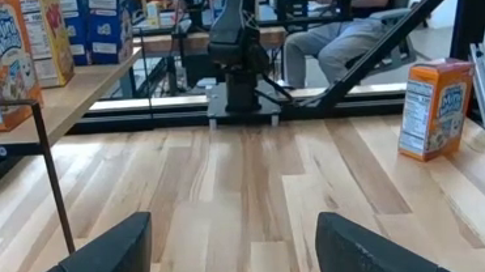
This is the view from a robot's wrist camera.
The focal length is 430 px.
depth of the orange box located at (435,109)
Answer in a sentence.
Looking through the camera, the orange box located at (435,109) is about 52.7 centimetres away.

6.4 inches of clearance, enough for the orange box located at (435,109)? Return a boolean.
true

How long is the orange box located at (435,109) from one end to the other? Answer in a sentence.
At its longest, the orange box located at (435,109) measures roughly 13.0 centimetres.

